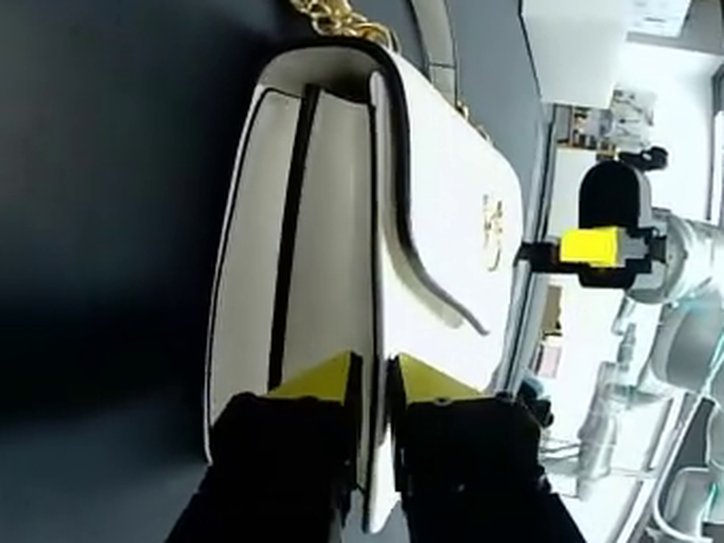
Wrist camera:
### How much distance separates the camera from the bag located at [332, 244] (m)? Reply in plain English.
0.121m.

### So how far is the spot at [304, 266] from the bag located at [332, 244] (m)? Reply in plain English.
0.010m or so.

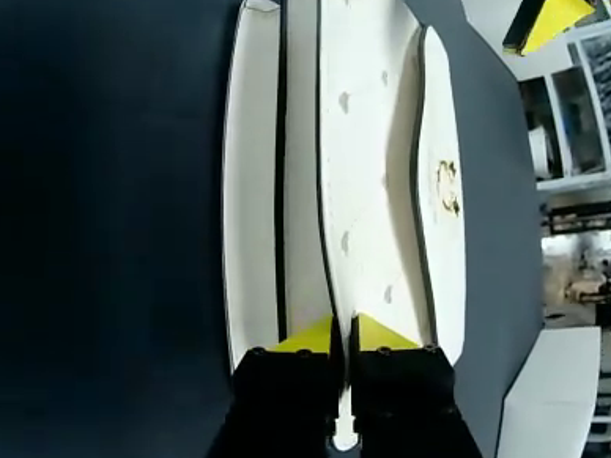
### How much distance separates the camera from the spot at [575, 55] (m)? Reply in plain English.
1.723m.

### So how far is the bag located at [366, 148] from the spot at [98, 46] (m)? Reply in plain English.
0.116m or so.

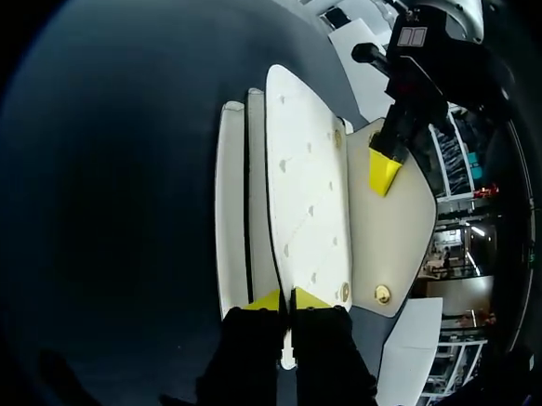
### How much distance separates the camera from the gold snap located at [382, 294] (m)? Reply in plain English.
0.149m.

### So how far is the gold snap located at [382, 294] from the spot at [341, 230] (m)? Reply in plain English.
0.076m or so.

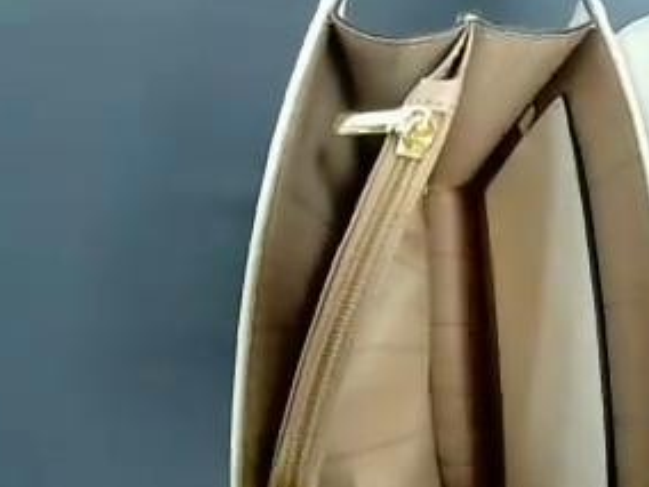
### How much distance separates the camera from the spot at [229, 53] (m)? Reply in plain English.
0.215m.

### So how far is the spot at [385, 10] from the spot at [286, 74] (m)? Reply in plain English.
0.068m or so.

